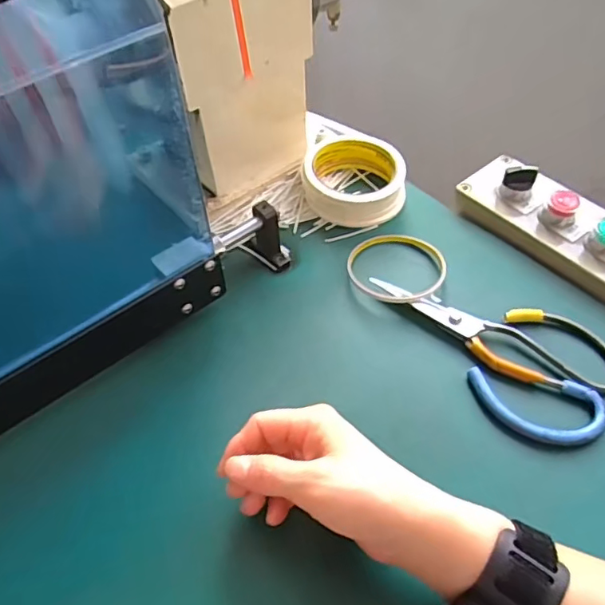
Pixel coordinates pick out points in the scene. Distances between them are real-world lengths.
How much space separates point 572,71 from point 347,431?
0.96 meters

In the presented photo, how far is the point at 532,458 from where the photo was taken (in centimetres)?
37.9

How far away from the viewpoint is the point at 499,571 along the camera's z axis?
26.7 cm

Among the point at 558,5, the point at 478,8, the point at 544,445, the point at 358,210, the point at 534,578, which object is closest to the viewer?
the point at 534,578

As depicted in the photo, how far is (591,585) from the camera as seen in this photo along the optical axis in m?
0.28

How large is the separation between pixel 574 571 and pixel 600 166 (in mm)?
947

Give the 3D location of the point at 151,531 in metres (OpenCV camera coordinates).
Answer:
(-0.100, 0.152, 0.370)

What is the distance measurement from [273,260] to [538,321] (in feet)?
0.72

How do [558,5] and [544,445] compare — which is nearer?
[544,445]

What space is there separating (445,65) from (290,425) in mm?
1211

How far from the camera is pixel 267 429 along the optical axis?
321 millimetres

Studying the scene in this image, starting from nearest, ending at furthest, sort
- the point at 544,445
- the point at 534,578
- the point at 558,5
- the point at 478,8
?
the point at 534,578 < the point at 544,445 < the point at 558,5 < the point at 478,8

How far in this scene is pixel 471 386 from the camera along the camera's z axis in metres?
0.41

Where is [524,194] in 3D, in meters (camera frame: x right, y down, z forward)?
(0.203, -0.099, 0.509)

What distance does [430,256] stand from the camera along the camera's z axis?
0.48 metres

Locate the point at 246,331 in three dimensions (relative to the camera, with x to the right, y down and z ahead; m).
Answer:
(-0.046, 0.024, 0.451)

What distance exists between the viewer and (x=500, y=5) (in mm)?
1101

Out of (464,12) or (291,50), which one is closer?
(291,50)

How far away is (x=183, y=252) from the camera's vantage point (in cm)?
41.1

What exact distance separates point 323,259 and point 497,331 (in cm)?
15.5

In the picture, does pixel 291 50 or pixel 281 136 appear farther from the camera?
pixel 281 136

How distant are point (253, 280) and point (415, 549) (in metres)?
0.26

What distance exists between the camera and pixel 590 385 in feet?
1.30
